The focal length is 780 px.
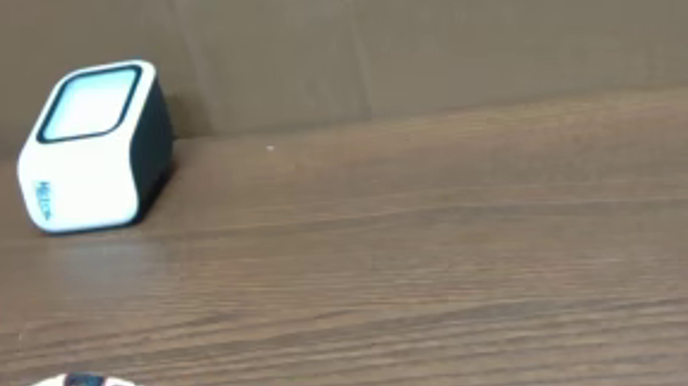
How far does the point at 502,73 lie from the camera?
0.612m

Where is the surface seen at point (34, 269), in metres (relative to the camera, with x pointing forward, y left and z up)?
(0.551, 0.216, -0.053)

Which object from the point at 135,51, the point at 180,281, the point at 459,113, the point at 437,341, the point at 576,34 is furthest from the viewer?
the point at 135,51

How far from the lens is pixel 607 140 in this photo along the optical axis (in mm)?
532

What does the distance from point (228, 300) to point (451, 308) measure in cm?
13.5

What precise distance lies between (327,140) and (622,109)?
23.0 centimetres

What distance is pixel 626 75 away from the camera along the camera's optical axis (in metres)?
0.589

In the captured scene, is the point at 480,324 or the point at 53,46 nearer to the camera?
the point at 480,324

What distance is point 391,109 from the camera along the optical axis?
650 mm

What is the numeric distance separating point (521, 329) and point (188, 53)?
0.406 m

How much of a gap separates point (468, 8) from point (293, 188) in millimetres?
193

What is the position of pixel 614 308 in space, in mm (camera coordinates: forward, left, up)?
(382, -133, -56)

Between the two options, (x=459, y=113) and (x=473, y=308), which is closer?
(x=473, y=308)

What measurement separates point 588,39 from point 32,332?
0.437 m

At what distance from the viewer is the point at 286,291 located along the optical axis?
0.458m

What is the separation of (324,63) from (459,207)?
0.676ft

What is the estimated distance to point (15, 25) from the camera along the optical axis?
0.697 m

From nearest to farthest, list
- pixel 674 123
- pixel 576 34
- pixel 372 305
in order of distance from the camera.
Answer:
pixel 372 305, pixel 674 123, pixel 576 34

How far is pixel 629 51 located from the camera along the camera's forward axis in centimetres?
58.0

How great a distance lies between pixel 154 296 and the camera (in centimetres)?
48.5

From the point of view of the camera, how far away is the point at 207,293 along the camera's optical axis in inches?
18.68

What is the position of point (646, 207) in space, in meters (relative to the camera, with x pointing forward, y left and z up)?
(0.451, -0.177, -0.008)
